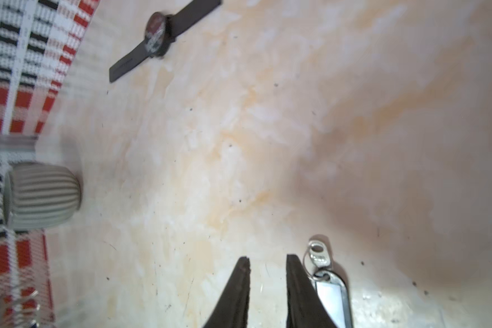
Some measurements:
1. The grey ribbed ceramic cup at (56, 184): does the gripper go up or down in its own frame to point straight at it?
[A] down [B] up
[A]
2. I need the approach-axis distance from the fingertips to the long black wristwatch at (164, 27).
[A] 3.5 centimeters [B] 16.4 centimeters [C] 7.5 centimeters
[B]
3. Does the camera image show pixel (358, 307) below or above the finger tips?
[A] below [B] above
[A]
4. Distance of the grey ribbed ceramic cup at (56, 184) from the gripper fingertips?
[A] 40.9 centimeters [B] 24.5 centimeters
[A]
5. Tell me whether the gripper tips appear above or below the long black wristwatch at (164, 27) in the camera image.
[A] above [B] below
[B]
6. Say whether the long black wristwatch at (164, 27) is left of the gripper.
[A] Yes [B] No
[A]
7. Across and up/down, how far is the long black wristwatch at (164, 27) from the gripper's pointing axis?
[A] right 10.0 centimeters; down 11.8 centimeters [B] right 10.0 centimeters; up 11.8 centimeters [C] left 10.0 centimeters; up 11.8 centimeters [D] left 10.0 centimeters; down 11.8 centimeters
[C]
